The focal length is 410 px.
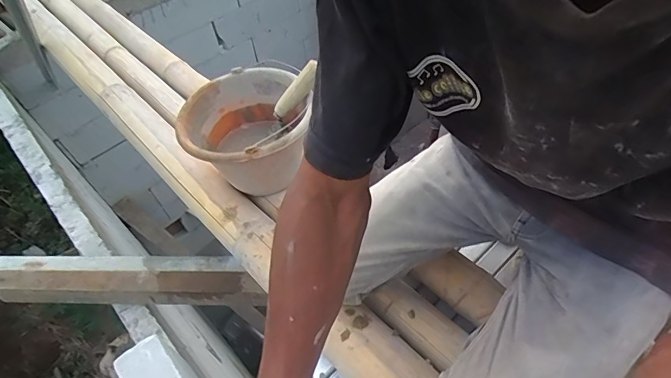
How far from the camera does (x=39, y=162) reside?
4.053 feet

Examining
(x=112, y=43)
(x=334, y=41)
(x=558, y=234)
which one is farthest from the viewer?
(x=112, y=43)

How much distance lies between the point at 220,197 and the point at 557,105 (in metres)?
0.684

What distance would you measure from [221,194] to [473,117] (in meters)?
0.597

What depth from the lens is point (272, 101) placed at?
0.879 metres

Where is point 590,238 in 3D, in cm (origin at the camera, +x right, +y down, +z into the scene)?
(29.1, 5.6, 46.5)

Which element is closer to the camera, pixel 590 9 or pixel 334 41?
pixel 590 9

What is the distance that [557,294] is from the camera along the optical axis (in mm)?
460

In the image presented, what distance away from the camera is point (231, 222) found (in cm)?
77.8

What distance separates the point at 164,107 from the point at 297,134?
0.562m

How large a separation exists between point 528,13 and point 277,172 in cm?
64.3

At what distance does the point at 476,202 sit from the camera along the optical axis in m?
0.551

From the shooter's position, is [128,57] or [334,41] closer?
[334,41]

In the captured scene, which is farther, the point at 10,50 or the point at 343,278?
the point at 10,50

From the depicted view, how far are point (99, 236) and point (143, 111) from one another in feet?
1.125

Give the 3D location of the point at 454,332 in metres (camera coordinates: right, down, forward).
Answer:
(0.189, 0.229, 0.650)

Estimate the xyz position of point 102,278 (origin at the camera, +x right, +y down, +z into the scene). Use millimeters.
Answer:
(-520, 201, 913)

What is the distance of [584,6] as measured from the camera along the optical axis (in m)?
0.177

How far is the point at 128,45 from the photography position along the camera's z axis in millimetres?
1375

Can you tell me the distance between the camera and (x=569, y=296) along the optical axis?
0.449 meters

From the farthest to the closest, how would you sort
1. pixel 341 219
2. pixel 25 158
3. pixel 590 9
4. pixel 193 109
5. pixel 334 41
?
pixel 25 158, pixel 193 109, pixel 341 219, pixel 334 41, pixel 590 9

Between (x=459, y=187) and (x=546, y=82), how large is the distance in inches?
13.28

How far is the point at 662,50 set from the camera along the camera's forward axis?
18.2cm
